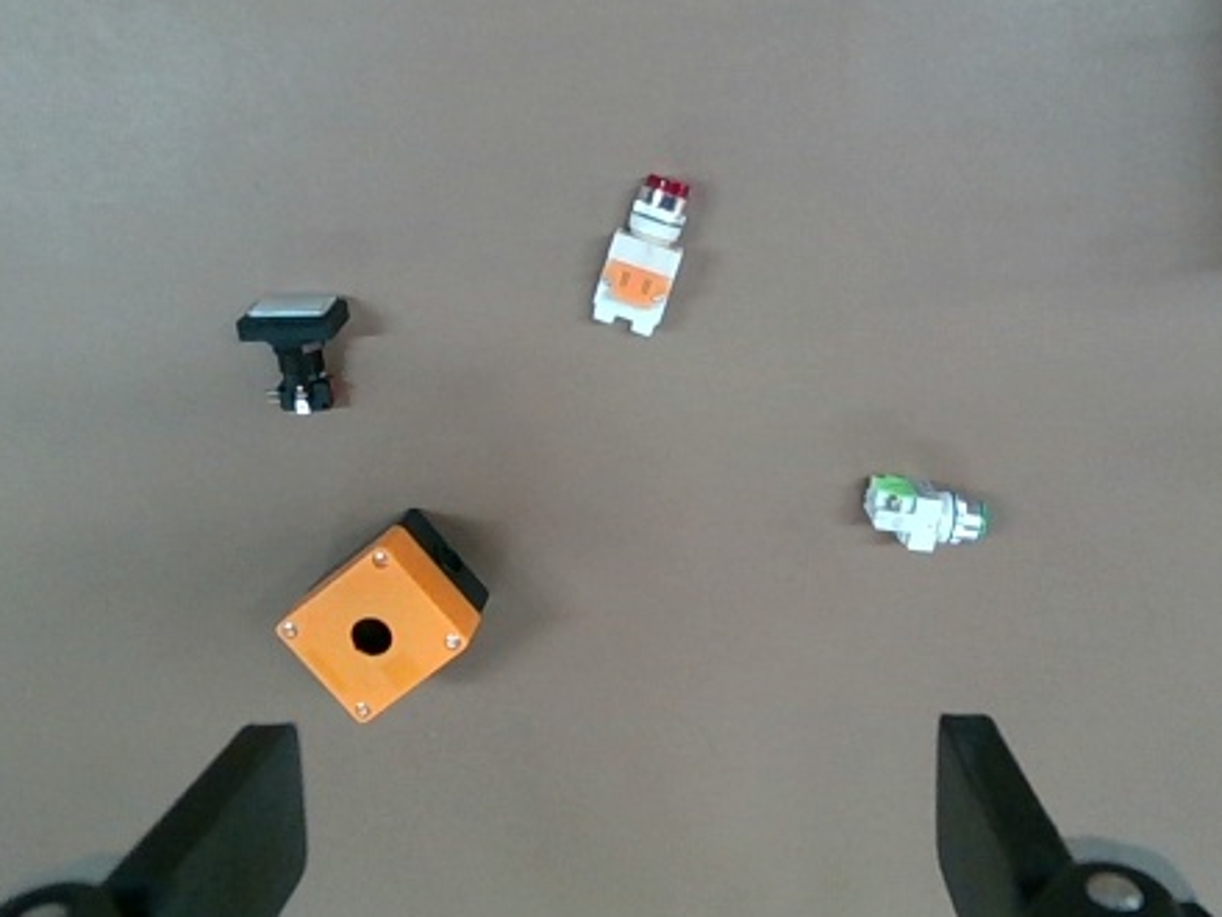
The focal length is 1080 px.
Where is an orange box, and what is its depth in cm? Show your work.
Location: (398, 609)
Edges: (318, 679), (460, 558)
Size in pixels = √((460 - 318)² + (679 - 558)²) = 187 px
Real size ≈ 9.6 cm
Depth = focal length × real size / size in pixels = 1080 × 9.6 / 187 = 55.4 cm
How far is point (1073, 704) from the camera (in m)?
0.636
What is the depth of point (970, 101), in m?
0.572
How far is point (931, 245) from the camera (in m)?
0.587
